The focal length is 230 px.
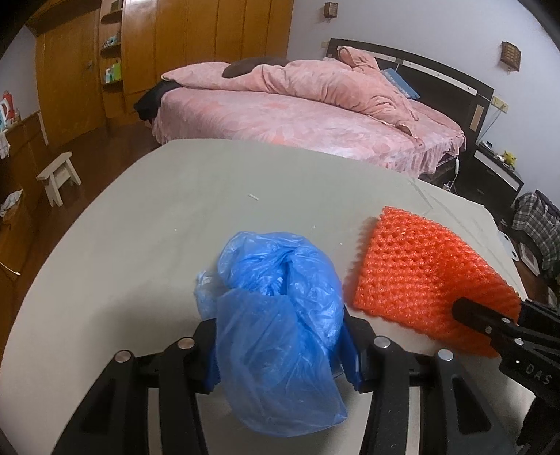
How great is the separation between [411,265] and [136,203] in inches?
10.40

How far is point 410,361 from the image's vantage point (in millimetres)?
61

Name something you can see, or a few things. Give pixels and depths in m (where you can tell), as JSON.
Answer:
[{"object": "grey-covered table", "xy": [155, 220], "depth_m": 0.185}, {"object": "small white stool", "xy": [58, 177]}, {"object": "crumpled blue plastic bag", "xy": [280, 314], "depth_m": 0.086}, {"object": "orange net", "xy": [422, 270]}, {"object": "wooden wardrobe", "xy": [173, 41]}]

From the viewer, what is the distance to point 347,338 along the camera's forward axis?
0.080 metres

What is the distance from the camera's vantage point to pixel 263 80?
33.99 inches

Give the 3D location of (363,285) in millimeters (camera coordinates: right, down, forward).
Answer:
(57, 39, 141)

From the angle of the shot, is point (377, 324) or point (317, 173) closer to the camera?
point (377, 324)

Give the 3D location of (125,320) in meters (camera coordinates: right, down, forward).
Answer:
(-0.104, 0.060, 0.114)

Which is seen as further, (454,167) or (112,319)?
(454,167)

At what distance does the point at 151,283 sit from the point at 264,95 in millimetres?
906

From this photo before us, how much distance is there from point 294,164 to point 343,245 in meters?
0.138

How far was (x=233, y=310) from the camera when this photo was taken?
87 millimetres

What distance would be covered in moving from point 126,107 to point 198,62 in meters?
1.014

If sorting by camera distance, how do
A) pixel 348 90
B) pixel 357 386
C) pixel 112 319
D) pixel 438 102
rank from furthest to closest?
pixel 438 102
pixel 348 90
pixel 112 319
pixel 357 386

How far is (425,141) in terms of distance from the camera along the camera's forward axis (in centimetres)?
78.2

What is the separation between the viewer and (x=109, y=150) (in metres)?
1.566

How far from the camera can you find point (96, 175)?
1244 mm

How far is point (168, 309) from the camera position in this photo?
0.126m
